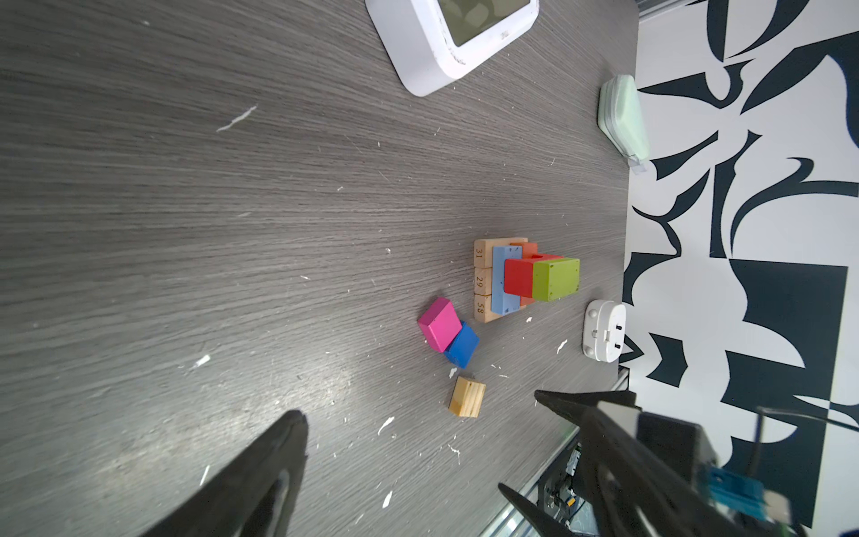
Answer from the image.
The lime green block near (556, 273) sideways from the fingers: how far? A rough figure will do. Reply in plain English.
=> I'd say 102 millimetres to the right.
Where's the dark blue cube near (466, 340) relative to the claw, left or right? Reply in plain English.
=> I'd say right.
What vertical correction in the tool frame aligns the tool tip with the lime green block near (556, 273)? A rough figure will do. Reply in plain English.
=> It's 38 millimetres down in the gripper's frame.
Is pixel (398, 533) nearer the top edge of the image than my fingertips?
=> No.
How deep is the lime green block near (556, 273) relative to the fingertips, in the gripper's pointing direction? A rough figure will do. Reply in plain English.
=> Approx. 159 millimetres.
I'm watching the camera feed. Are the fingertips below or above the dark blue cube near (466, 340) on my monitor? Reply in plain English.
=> The fingertips appear below the dark blue cube near (466, 340) in the picture.
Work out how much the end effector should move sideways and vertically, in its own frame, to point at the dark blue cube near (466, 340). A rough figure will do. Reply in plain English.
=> The gripper should go 28 millimetres to the right and 97 millimetres down.
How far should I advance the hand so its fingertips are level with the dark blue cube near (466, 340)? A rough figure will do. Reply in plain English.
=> 149 millimetres more.
